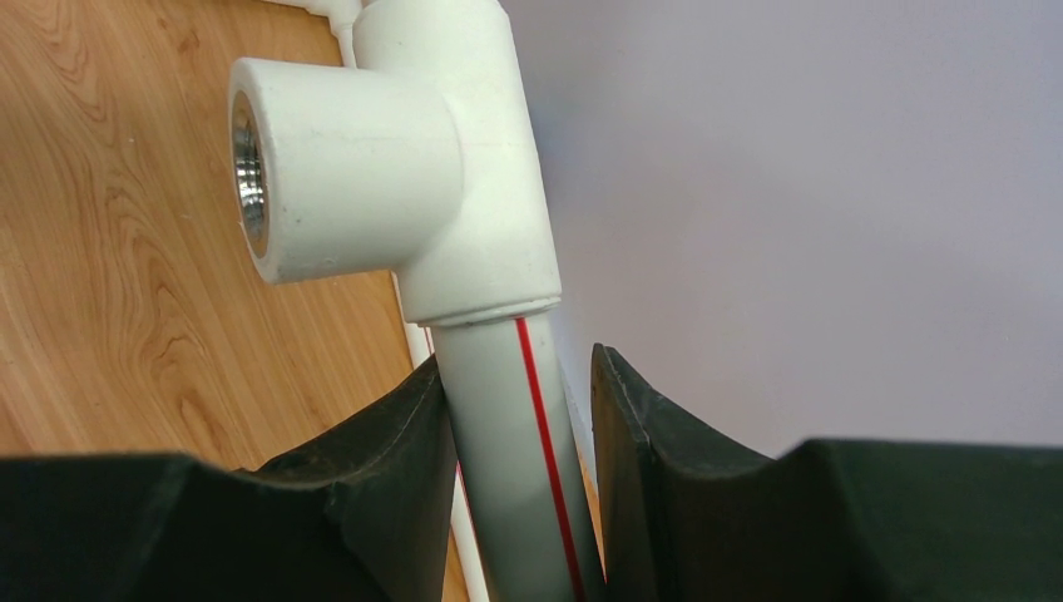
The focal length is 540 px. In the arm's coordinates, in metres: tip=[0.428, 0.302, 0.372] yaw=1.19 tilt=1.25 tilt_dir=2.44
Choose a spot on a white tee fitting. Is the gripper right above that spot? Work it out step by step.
White tee fitting: at (389, 181)
Spot straight below the gripper: (207, 406)
Gap right in the picture ≈ -0.057 m, after correcting for the viewing angle (in raw pixels, the point is right of the landing spot)
Gap up in the picture ≈ 0.021 m
Picture right, in the arm's axes = (cos(yaw), sin(yaw)) = (cos(1.19), sin(1.19)) = (0.372, 0.928)
Picture up, in the arm's axes = (-sin(yaw), cos(yaw)) = (-0.928, 0.372)
Move = gap right * picture right + gap up * picture up = -0.057 * (0.372, 0.928) + 0.021 * (-0.928, 0.372) = (-0.041, -0.045) m
New position = tip + move = (0.428, 0.302) + (-0.041, -0.045) = (0.387, 0.257) m
Length of the move = sqrt((-0.041)^2 + (-0.045)^2) = 0.061 m
Lined up (within 0.02 m)? 0.061 >= 0.02, so no
